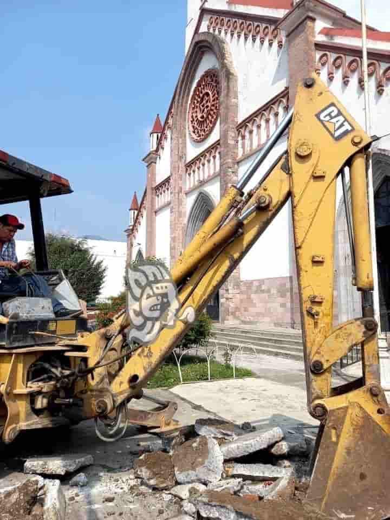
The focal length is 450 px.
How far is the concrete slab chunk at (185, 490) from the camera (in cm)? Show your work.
Edge pixels: (169, 493), (206, 487)
True size ≈ 29.4 cm
Size in pixels = √((206 - 169)² + (493 - 487)²) = 37 px
Depth = focal length · true size / size in pixels = 450 · 29.4 / 37 = 357.6 cm
